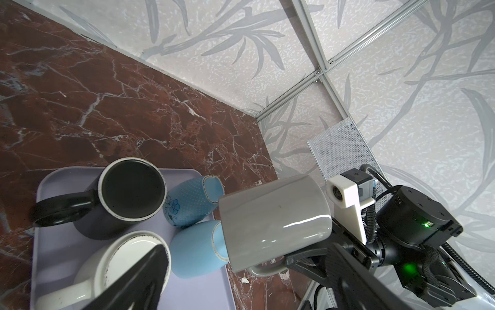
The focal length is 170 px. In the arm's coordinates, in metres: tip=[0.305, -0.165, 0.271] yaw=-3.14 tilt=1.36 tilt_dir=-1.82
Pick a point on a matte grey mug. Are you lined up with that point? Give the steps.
Matte grey mug: pixel (275, 217)
Going straight down, the gripper lands at: (87, 303)
Gap right in the picture ≈ 0.074 m
Gap up in the picture ≈ 0.054 m
Picture right, in the arm's axes = (cos(yaw), sin(yaw)) = (cos(-3.14), sin(-3.14)) = (-1.000, -0.002)
Picture up, in the arm's axes = (-sin(yaw), cos(yaw)) = (0.002, -1.000)
Move = gap right × picture right + gap up × picture up = 0.074 × (-1.000, -0.002) + 0.054 × (0.002, -1.000) = (-0.074, -0.054) m
Target = tip + move = (0.305, -0.165) + (-0.074, -0.054) = (0.231, -0.219) m
Distance to move = √((-0.074)² + (-0.054)²) = 0.092 m
Lined up (within 0.02 m)? 0.092 ≥ 0.02, so no
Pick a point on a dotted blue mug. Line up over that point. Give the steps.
Dotted blue mug: pixel (191, 200)
Going straight down, the gripper lands at: (87, 303)
Gap right in the picture ≈ 0.062 m
Gap up in the picture ≈ 0.129 m
Picture right, in the arm's axes = (cos(yaw), sin(yaw)) = (cos(-3.14), sin(-3.14)) = (-1.000, -0.002)
Picture up, in the arm's axes = (-sin(yaw), cos(yaw)) = (0.002, -1.000)
Move = gap right × picture right + gap up × picture up = 0.062 × (-1.000, -0.002) + 0.129 × (0.002, -1.000) = (-0.062, -0.129) m
Target = tip + move = (0.305, -0.165) + (-0.062, -0.129) = (0.243, -0.294) m
Distance to move = √((-0.062)² + (-0.129)²) = 0.143 m
Lined up to begin with (within 0.02 m)? 0.143 ≥ 0.02, so no
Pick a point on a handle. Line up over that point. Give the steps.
Handle: pixel (60, 209)
Going straight down, the gripper lands at: (87, 303)
Gap right in the picture ≈ -0.078 m
Gap up in the picture ≈ 0.057 m
Picture right, in the arm's axes = (cos(yaw), sin(yaw)) = (cos(-3.14), sin(-3.14)) = (-1.000, -0.002)
Picture up, in the arm's axes = (-sin(yaw), cos(yaw)) = (0.002, -1.000)
Move = gap right × picture right + gap up × picture up = -0.078 × (-1.000, -0.002) + 0.057 × (0.002, -1.000) = (0.078, -0.057) m
Target = tip + move = (0.305, -0.165) + (0.078, -0.057) = (0.383, -0.222) m
Distance to move = √(0.078² + (-0.057)²) = 0.097 m
Lined up to begin with (within 0.02 m)? 0.097 ≥ 0.02, so no
